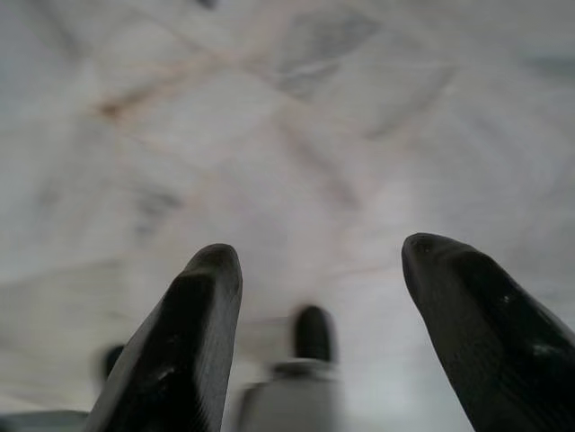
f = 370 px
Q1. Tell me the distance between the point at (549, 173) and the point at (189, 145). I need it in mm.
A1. 767 mm

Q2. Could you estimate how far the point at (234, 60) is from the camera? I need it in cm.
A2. 82.1 cm

